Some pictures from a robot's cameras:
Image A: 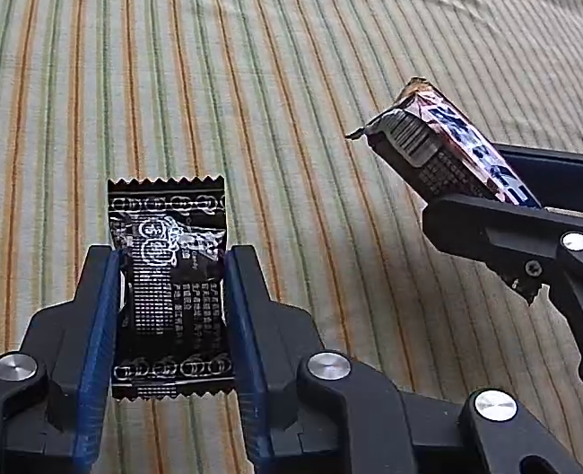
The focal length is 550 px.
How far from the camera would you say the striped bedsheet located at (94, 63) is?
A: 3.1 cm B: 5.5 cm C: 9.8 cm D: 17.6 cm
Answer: D
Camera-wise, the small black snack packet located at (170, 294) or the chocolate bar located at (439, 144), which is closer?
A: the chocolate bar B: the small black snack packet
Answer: B
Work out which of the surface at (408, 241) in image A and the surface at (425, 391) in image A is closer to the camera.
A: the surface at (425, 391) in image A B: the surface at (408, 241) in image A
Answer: A
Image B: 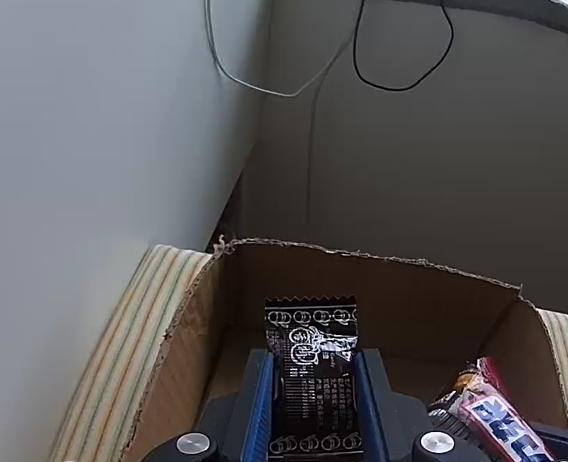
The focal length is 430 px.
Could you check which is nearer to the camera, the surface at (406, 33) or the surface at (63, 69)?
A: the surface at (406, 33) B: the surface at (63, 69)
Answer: B
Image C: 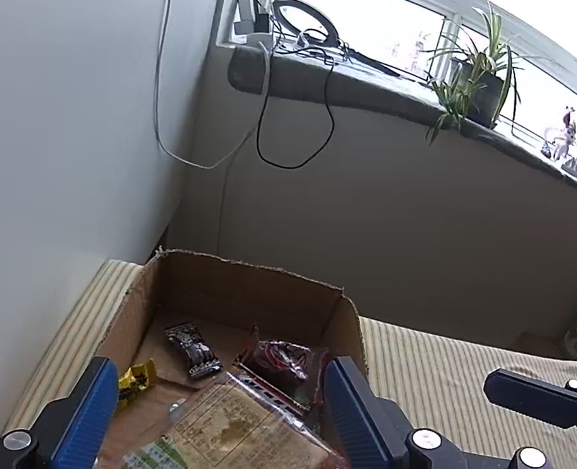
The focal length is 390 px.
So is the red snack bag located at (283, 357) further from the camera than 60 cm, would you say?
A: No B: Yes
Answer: A
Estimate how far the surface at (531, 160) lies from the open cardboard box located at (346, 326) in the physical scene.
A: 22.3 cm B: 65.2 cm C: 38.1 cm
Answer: B
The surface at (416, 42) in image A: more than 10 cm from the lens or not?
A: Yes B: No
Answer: A
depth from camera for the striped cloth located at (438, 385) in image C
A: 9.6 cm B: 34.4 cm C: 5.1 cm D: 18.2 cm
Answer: B
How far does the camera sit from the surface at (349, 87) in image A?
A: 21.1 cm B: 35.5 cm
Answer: A
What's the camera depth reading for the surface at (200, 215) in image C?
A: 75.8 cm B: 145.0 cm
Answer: A
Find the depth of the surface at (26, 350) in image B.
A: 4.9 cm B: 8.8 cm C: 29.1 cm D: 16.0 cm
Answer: D
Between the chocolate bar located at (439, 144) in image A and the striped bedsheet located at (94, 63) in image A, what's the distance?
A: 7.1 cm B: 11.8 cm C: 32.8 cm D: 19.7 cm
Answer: B
